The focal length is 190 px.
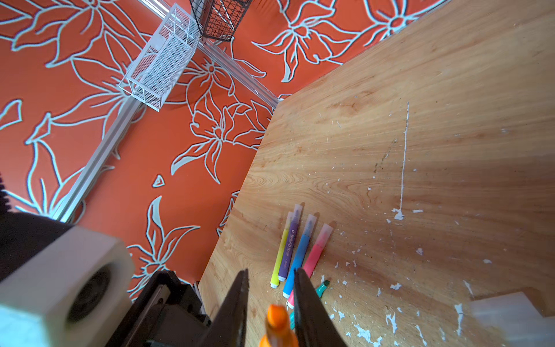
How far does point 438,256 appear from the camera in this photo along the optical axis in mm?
197

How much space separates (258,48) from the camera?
25.62 inches

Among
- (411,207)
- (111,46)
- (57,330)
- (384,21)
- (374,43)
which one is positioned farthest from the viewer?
(111,46)

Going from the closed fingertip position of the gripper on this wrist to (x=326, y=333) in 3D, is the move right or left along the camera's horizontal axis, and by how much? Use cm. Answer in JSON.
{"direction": "right", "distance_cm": 1.8}

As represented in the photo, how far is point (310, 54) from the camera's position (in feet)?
1.92

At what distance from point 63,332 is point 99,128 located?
0.69 m

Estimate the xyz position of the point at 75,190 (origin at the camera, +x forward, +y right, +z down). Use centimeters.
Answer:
(53.1, -53.4, 5.8)

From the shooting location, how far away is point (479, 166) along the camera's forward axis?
0.20m

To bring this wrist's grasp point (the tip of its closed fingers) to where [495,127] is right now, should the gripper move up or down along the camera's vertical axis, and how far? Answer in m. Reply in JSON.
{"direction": "up", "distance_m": 0.091}

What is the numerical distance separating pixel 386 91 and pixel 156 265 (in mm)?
779

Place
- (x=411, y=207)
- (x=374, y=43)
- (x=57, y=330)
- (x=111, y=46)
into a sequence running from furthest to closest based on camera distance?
(x=111, y=46)
(x=374, y=43)
(x=411, y=207)
(x=57, y=330)

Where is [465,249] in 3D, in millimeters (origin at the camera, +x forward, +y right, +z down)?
(184, 184, 72)

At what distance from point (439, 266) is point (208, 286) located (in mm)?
582

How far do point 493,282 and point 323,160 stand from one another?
0.28 meters

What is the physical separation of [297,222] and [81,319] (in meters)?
0.34

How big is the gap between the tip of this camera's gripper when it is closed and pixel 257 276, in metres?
0.37

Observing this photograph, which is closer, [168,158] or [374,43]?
[374,43]

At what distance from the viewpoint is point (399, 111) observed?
0.31 metres

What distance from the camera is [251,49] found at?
2.181ft

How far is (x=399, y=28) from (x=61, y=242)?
593mm

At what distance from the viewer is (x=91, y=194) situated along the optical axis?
0.56m

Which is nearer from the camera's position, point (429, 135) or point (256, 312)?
point (429, 135)

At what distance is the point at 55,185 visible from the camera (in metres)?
0.53

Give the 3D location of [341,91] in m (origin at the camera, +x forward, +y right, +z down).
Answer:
(0.474, 0.172, -0.175)

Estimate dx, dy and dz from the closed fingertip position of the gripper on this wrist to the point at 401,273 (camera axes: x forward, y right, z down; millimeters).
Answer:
(121, 146, 59)

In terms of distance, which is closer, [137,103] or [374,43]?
[374,43]

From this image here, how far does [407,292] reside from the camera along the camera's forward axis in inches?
8.04
